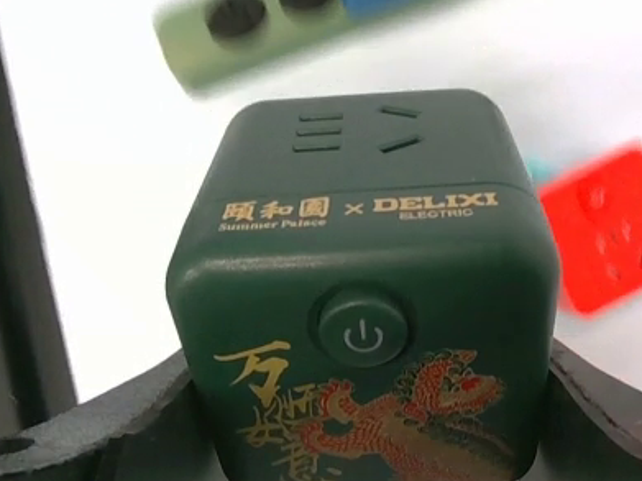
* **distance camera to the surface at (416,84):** 396mm
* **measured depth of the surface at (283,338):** 104mm
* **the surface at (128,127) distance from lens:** 431mm
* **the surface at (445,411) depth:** 110mm
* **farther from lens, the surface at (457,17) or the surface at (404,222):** The surface at (457,17)
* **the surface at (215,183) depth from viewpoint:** 117mm
